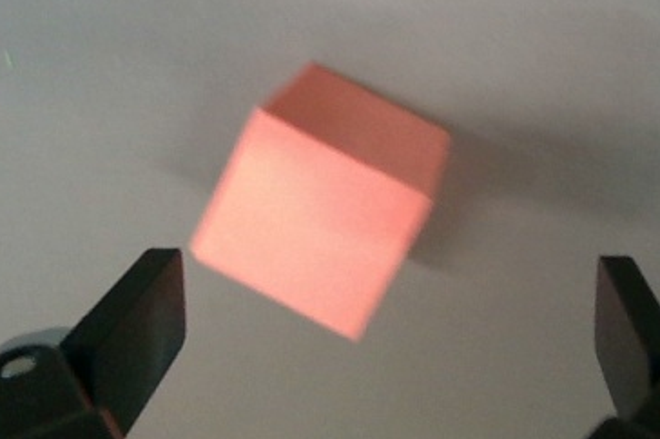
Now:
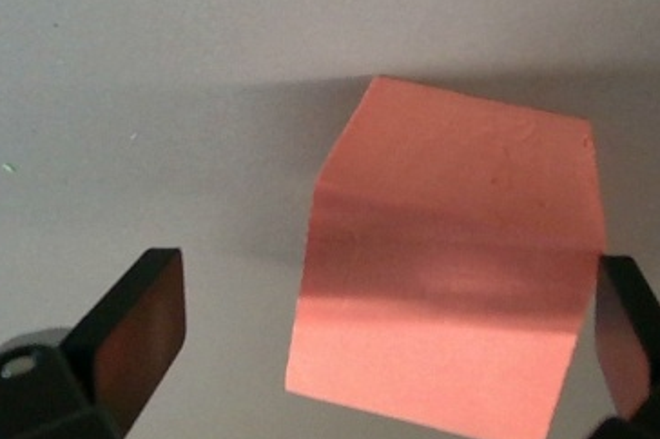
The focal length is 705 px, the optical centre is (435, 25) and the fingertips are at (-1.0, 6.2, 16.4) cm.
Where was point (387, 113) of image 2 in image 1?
[313, 86]
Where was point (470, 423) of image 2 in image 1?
[314, 309]
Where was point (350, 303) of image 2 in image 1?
[255, 202]
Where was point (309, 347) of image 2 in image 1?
[217, 227]
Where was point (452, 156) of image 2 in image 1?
[351, 126]
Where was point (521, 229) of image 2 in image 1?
[381, 177]
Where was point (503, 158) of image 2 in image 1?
[384, 137]
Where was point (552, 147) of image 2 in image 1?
[419, 141]
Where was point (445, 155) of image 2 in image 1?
[346, 123]
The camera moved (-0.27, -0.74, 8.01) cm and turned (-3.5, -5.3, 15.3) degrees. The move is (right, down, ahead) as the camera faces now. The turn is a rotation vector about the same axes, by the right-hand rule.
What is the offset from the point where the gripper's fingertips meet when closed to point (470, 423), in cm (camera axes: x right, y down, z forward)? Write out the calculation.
Same point in image 1: (314, 309)
Lens distortion: small
Corrected for the turn = (314, 309) rotated by (3.5, 5.3, -15.3) degrees = (452, 271)
Disparity in y = 271 - 423 = -152 px
Pixels from centre = 271 - 25 = 246 px
Depth = (focal length × move down - pixels from centre × move ahead) / disparity = (705 × (-0.74) - 246 × 8.01) / (-152) = (-521.7 - 1970.46) / (-152) = -2492.16 / (-152) = 16.4 cm
Right of the camera = (x - centre x) × depth / focal length = (470 - 435) × 16.4 / 705 = 0.8 cm
Down from the camera = (y - centre y) × depth / focal length = (423 - 25) × 16.4 / 705 = 9.3 cm
From the fingertips = (right, down, depth) - fingertips = (0.8, 9.3, 16.4) - (-1.0, 6.2, 16.4) = (1.8, 3.1, 0.0) cm
Between the fingers? no
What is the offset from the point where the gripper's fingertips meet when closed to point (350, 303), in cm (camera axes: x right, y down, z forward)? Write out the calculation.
Same point in image 1: (255, 202)
Lens distortion: small
Corrected for the turn = (255, 202) rotated by (3.5, 5.3, -15.3) degrees = (370, 186)
Disparity in y = 186 - 303 = -117 px
Pixels from centre = 186 - 25 = 161 px
Depth = (focal length × move down - pixels from centre × move ahead) / disparity = (705 × (-0.74) - 161 × 8.01) / (-117) = (-521.7 - 1289.61) / (-117) = -1811.31 / (-117) = 15.5 cm
Right of the camera = (x - centre x) × depth / focal length = (350 - 435) × 15.5 / 705 = -1.9 cm
Down from the camera = (y - centre y) × depth / focal length = (303 - 25) × 15.5 / 705 = 6.1 cm
From the fingertips = (right, down, depth) - fingertips = (-1.9, 6.1, 15.5) - (-1.0, 6.2, 16.4) = (-0.9, -0.1, -0.9) cm
Between the fingers? yes
